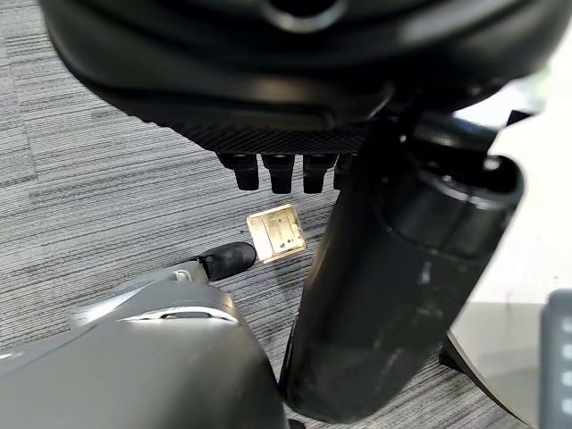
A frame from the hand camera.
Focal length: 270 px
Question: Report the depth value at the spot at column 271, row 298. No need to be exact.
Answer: 605 millimetres from the camera.

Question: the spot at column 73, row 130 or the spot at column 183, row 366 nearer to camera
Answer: The spot at column 183, row 366 is closer.

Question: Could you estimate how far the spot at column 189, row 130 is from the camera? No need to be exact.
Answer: About 70 millimetres from the camera.

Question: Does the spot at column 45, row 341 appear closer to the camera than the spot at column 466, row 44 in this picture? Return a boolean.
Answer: false

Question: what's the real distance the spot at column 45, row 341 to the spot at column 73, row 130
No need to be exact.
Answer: Approximately 655 millimetres.

